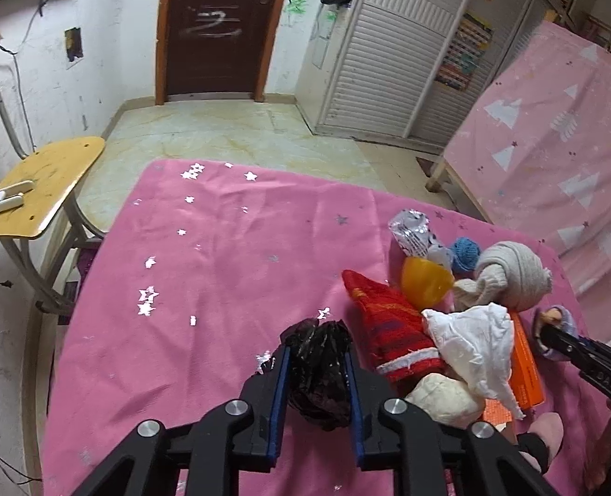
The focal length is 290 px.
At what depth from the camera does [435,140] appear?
2251 millimetres

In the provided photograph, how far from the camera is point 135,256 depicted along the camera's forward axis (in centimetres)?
18.2

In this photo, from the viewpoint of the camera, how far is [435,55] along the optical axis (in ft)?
5.130

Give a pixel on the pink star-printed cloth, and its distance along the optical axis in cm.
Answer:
[201,263], 19.1 cm

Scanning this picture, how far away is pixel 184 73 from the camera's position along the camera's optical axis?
73.63 inches

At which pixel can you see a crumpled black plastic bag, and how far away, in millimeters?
(318, 375), 106 millimeters

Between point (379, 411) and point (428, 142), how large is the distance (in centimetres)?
262.3

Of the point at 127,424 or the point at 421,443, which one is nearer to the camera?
the point at 421,443

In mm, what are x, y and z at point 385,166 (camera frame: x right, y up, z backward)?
(549, 579, -1904)

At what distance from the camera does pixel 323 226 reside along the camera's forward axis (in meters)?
0.240

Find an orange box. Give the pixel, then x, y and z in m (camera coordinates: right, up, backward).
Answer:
[527, 366], at (0.180, -0.090, -0.166)

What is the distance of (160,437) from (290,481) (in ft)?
0.307

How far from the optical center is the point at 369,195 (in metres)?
0.285

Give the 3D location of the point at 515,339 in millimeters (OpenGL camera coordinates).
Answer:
(173, -70, -181)

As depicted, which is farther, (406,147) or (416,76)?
(406,147)

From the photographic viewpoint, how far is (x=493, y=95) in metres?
1.253

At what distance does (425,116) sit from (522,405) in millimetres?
2376

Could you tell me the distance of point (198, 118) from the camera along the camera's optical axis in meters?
1.853

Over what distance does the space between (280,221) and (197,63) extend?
2342 mm

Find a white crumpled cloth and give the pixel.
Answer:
(478, 352)
